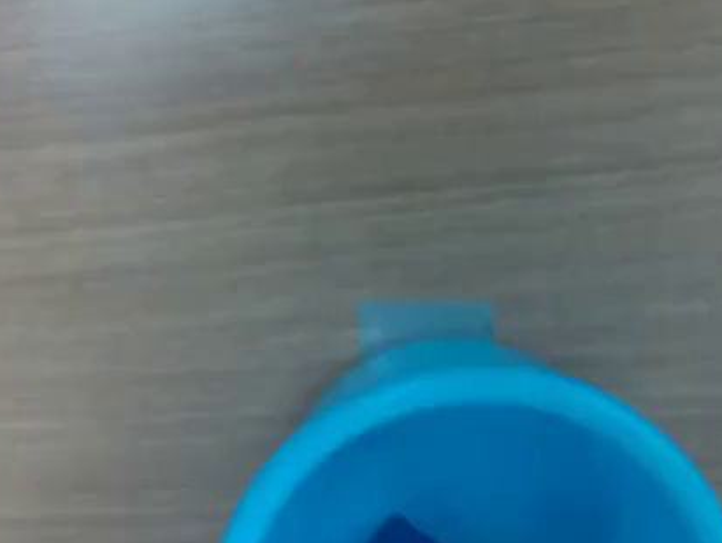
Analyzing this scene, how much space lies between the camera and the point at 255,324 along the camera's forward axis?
0.866 ft

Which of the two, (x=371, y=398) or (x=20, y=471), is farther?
(x=20, y=471)

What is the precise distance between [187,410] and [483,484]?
2.99 inches

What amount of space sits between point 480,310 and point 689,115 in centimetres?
6.7

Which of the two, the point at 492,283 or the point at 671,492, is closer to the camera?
the point at 671,492

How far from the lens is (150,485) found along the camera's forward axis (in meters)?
0.270

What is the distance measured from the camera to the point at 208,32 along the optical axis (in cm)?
25.5

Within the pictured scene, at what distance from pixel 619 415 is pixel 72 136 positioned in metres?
0.145

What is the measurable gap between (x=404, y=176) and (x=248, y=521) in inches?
3.89

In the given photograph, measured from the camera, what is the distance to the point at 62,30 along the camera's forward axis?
0.255 metres

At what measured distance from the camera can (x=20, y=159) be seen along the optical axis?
259mm

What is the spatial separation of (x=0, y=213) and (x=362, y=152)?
88 mm

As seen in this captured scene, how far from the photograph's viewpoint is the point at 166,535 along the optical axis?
0.271m

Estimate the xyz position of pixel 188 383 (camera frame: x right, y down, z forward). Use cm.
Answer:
(-4.3, 2.8, 26.6)

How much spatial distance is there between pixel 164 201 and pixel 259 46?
0.141 ft

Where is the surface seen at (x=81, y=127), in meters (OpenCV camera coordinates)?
(-0.066, -0.034, 0.258)

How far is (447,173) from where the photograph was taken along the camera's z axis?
0.849ft

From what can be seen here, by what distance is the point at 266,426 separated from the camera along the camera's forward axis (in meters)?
0.267

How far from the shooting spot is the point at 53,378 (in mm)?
266

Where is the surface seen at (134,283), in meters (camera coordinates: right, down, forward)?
(-0.055, 0.003, 0.263)

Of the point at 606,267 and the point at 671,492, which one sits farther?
the point at 606,267
